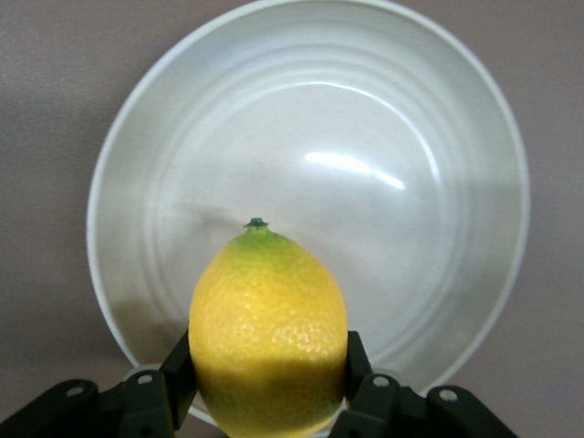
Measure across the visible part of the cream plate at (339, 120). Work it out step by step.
Actual span ≈ 19.7 cm
Edge pixels: (97, 167), (527, 209)
Apparent span = √((527 - 97)² + (209 - 167)²) = 432 px
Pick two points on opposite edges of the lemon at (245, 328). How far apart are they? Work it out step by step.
Actual span ≈ 5.6 cm
Edge pixels: (189, 328), (346, 328)
Apparent span = 346 - 189 = 157 px
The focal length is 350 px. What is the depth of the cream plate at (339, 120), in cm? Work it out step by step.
Distance from the camera = focal length · actual span / apparent span = 350 · 19.7 / 432 = 16.0 cm
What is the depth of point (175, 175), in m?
0.15
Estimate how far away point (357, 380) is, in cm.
12.0
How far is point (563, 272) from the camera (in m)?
0.22
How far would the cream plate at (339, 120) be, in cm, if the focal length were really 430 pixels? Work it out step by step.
Distance from the camera = focal length · actual span / apparent span = 430 · 19.7 / 432 = 19.6 cm
